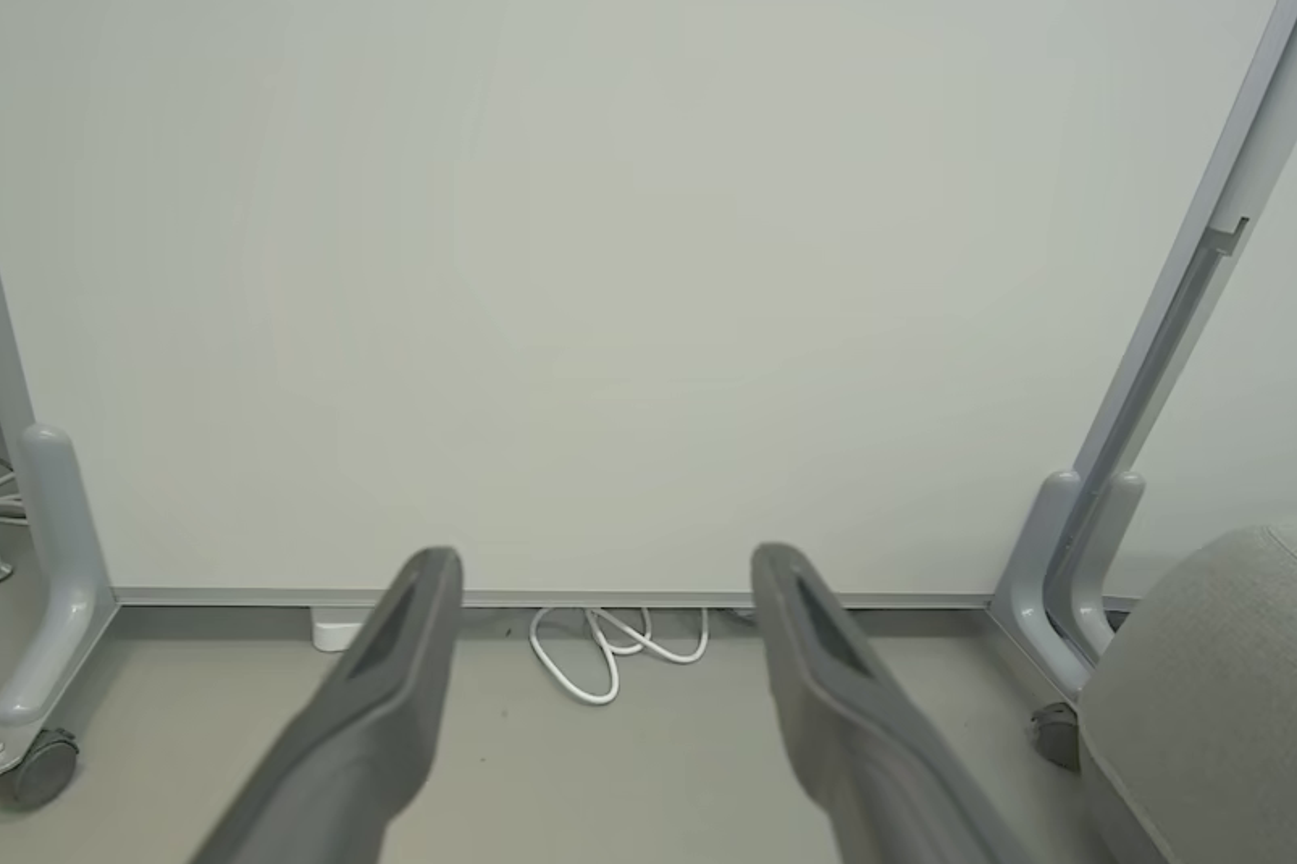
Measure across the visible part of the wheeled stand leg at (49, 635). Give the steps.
Physical size: about 27.1 cm
Endpoints: (18, 806), (79, 472)
Apparent size = sqrt((79 - 18)^2 + (806 - 472)^2) = 340 px
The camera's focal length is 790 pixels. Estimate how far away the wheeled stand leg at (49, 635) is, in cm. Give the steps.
Depth = focal length * physical size / apparent size = 790 * 27.1 / 340 = 63.0 cm
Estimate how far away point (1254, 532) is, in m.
0.57
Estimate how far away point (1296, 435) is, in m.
0.82
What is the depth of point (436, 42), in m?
0.54
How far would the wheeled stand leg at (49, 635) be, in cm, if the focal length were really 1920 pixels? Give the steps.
Depth = focal length * physical size / apparent size = 1920 * 27.1 / 340 = 153.0 cm
